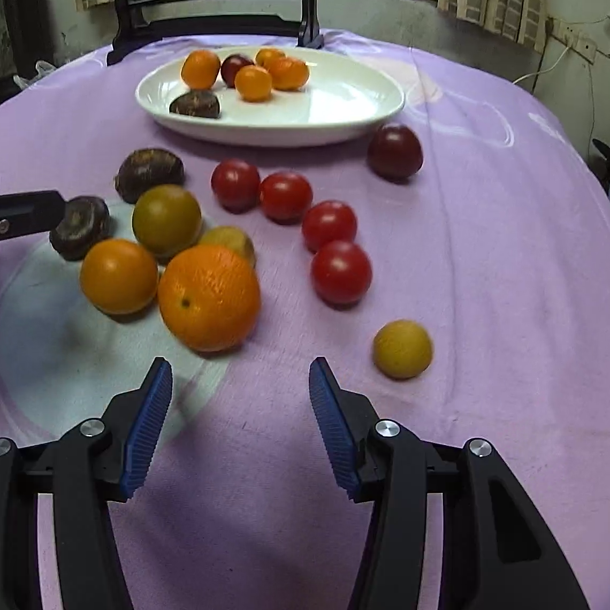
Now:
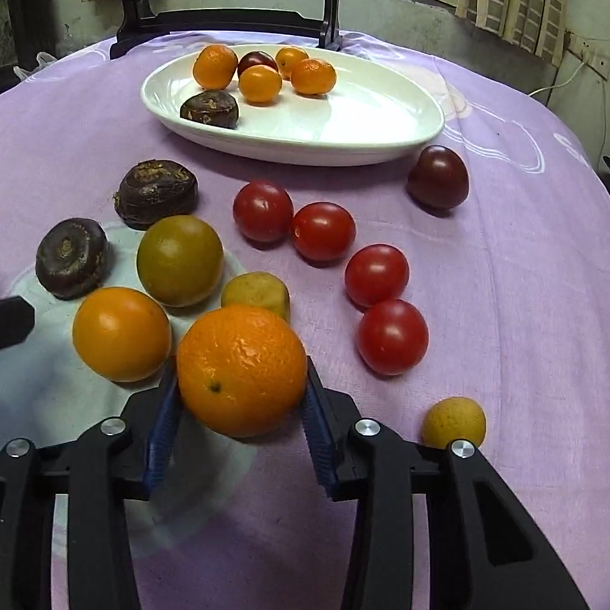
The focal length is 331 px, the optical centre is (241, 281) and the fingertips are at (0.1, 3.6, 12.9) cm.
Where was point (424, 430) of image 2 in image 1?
[374, 352]
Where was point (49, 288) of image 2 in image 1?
[61, 251]
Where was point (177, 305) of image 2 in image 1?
[164, 254]
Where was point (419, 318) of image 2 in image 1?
[364, 254]
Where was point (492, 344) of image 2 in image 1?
[445, 286]
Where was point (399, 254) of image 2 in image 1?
[348, 208]
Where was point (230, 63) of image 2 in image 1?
[214, 65]
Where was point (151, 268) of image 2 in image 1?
[142, 223]
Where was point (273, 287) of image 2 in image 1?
[237, 235]
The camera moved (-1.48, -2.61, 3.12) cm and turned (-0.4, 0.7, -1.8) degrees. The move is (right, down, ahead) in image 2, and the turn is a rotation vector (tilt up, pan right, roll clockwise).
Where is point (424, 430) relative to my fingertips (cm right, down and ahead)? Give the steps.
In image 1: (374, 352)
Lens distortion: too large to triangulate
Depth ≈ 10.3 cm
Right of the camera ≈ 7.0 cm
Down from the camera ≈ 5.7 cm
Offset = (right, down, depth) − fingertips = (7.0, 5.7, 10.3) − (0.1, 3.6, 12.9) = (6.9, 2.1, -2.6) cm
Between the fingers? no
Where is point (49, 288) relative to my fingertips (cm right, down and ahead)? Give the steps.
In image 1: (61, 251)
Lens distortion: too large to triangulate
Depth ≈ 14.3 cm
Right of the camera ≈ -9.5 cm
Down from the camera ≈ 0.4 cm
Offset = (right, down, depth) − fingertips = (-9.5, 0.4, 14.3) − (0.1, 3.6, 12.9) = (-9.6, -3.2, 1.4) cm
Between the fingers? no
